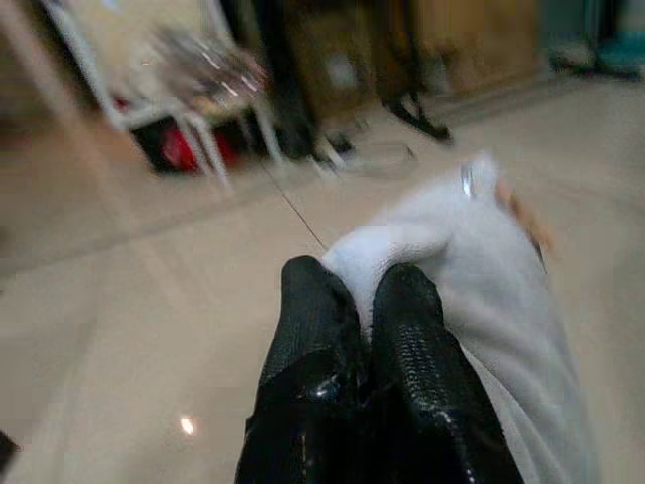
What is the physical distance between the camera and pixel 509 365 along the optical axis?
4.15 inches

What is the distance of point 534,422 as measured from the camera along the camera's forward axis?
3.97 inches

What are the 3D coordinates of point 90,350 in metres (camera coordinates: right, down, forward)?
(-0.496, 0.243, 0.867)

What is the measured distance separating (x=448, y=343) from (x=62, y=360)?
1.016m

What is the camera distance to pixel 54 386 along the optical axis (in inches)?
32.76

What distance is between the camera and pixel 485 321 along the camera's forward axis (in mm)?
110

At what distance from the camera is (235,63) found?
116.6cm

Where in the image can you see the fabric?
(484, 253)

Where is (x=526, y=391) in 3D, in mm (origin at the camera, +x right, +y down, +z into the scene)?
(52, 40, 104)

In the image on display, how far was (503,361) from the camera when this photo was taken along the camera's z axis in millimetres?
106

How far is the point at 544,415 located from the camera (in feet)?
0.341

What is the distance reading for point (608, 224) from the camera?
80.1 cm
